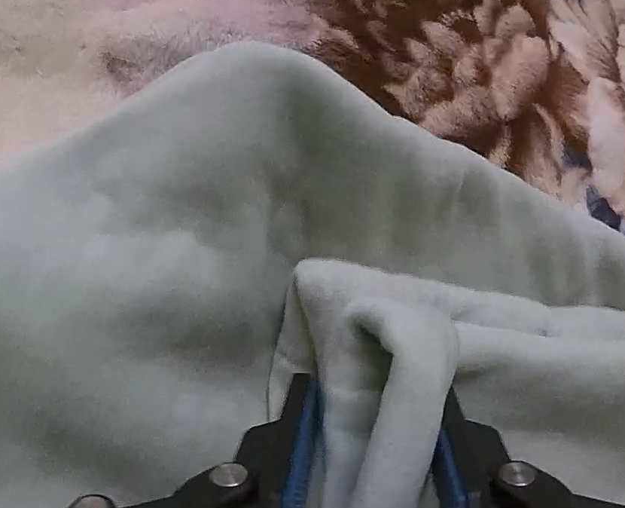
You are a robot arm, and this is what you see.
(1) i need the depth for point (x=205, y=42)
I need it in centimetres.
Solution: 13.5 cm
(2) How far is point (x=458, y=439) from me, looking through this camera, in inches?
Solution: 3.4 in
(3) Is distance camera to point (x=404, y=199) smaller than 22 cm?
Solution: yes
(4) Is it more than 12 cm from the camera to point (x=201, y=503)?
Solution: no
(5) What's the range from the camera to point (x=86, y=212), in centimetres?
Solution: 10.7 cm
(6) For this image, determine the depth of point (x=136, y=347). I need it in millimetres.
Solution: 107 mm
